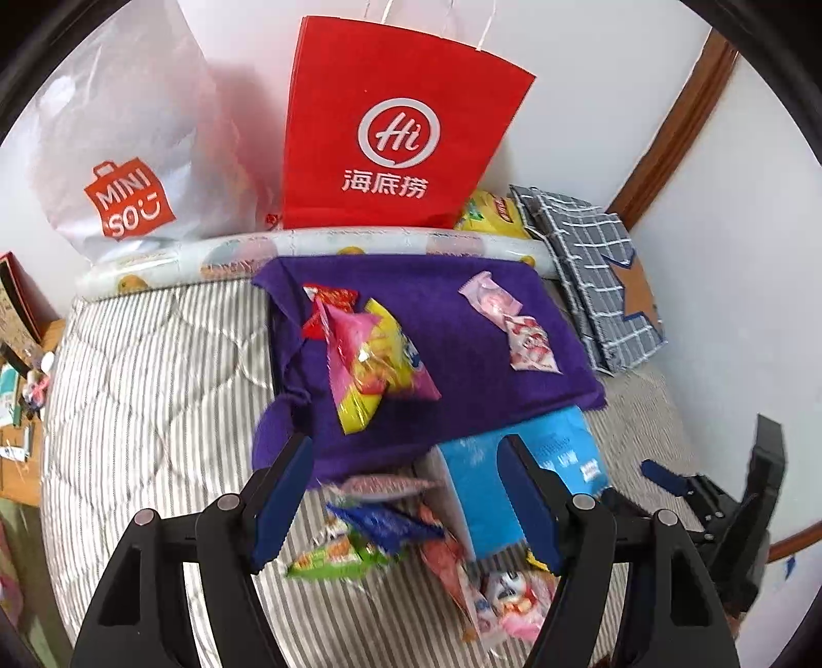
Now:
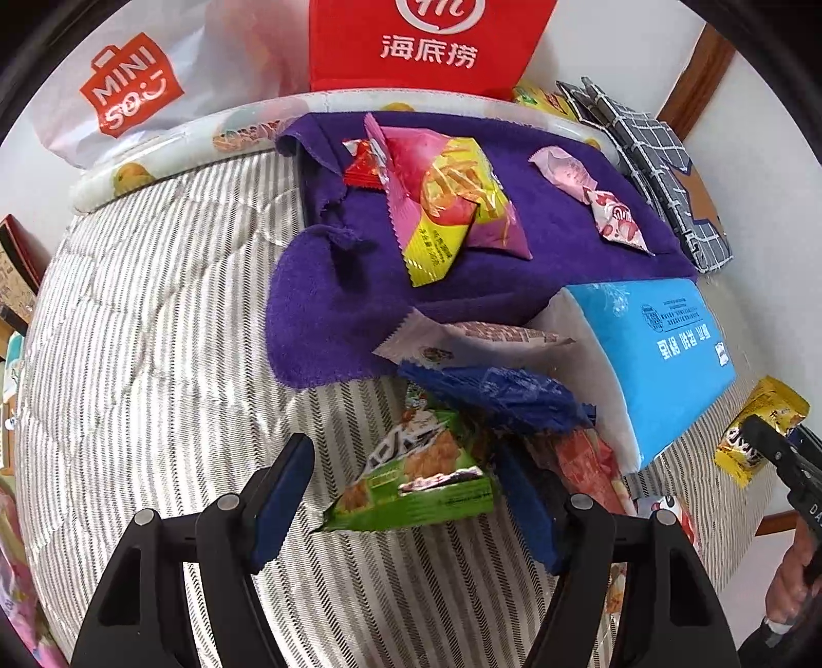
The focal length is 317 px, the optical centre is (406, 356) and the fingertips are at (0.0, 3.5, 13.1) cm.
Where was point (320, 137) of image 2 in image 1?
[286, 288]
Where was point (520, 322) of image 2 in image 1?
[410, 465]
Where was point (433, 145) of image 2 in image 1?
[362, 330]
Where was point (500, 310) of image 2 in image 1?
[397, 457]
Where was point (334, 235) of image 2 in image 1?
[292, 400]
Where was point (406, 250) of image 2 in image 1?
[340, 407]
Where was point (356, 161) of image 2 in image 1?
[311, 317]
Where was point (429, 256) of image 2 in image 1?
[356, 413]
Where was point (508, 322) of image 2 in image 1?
[400, 468]
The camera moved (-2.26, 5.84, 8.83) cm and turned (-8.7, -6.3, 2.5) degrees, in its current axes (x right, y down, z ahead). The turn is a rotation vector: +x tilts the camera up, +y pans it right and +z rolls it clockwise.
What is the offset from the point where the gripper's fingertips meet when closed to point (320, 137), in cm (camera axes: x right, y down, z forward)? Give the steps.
Match in image 1: (286, 288)
Lens distortion: too large to triangulate
Depth by eye ~ 18.8 cm
Right of the camera ~ -6.4 cm
Down from the camera ~ -16.3 cm
From the fingertips = (right, down, depth) - fingertips = (-6.4, -16.3, 18.8) - (0.0, 3.5, 13.1) = (-6.4, -19.8, 5.7) cm
Between the fingers? no
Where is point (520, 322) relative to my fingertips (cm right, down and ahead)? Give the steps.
Match in image 1: (410, 465)
Lens distortion: too large to triangulate
Depth by eye ~ 14.8 cm
Right of the camera ~ 5.6 cm
Down from the camera ~ -1.7 cm
From the fingertips = (right, down, depth) - fingertips = (5.6, -1.7, 14.8) - (0.0, 3.5, 13.1) = (5.6, -5.2, 1.7) cm
Between the fingers? no
